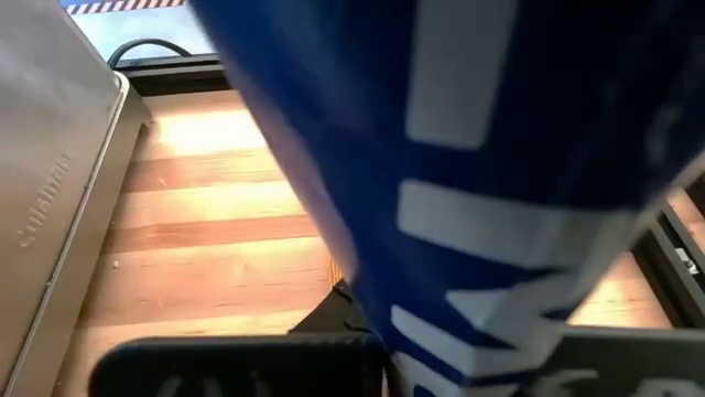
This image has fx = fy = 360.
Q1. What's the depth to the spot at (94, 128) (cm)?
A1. 21.7 cm

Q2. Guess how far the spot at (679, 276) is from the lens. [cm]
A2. 18.3 cm

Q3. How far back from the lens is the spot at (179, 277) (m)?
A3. 0.207 m

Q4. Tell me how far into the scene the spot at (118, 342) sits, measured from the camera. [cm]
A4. 18.8 cm

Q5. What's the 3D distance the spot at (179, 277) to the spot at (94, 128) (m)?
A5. 0.107 m

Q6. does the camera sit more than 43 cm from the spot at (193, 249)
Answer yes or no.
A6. no

